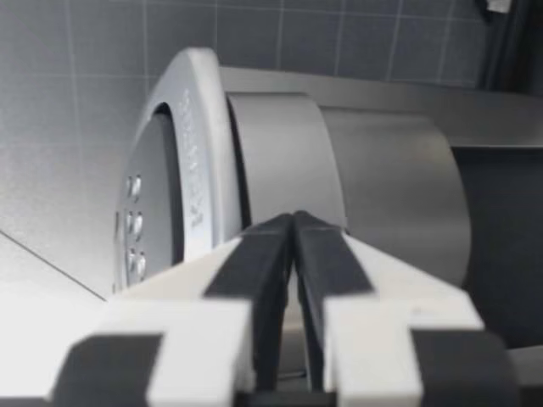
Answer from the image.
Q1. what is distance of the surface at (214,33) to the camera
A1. 38.5 cm.

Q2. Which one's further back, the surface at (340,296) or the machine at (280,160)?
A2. The machine at (280,160).

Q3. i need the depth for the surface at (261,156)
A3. 15.1 cm.

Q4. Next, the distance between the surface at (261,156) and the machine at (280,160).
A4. 0.5 cm.

